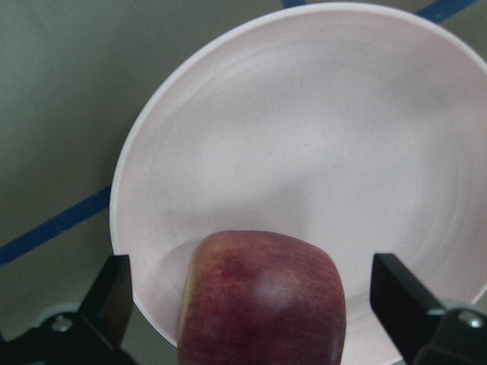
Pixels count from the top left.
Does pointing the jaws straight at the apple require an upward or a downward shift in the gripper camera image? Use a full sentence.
In my own camera frame, to point at the apple I have to go down.
